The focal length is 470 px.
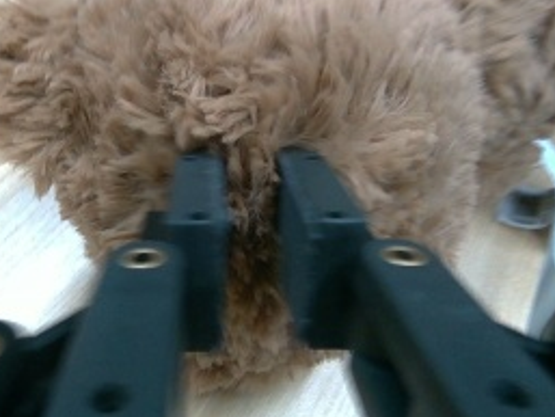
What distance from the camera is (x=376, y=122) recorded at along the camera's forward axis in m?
0.112

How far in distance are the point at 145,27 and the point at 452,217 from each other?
0.090 meters

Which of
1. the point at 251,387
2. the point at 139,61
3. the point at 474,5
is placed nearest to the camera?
the point at 139,61

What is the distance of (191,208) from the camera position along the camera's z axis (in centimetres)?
8.2

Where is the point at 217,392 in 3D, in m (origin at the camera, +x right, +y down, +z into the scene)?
(-0.021, 0.064, 0.162)

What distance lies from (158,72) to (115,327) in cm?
6.7

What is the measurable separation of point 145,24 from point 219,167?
0.042 metres

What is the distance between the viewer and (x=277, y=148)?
0.350ft

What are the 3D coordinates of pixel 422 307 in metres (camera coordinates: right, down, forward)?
(0.019, 0.013, 0.065)

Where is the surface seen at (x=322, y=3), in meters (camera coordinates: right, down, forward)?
(0.010, -0.047, 0.109)

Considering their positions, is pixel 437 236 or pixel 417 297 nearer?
pixel 417 297

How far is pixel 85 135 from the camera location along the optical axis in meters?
0.113

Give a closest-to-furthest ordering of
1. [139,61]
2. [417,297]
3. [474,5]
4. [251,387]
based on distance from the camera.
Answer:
[417,297], [139,61], [474,5], [251,387]

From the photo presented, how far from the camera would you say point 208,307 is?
8.0cm

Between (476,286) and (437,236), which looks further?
(476,286)

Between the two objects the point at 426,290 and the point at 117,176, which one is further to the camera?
the point at 117,176

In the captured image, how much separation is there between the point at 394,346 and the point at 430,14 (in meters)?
0.087

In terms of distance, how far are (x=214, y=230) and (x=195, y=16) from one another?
2.26 inches

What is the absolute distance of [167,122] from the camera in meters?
0.105

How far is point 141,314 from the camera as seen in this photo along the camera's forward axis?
0.061 metres

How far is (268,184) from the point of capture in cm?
10.4

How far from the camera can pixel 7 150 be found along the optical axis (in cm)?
11.8

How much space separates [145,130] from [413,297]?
0.225 feet
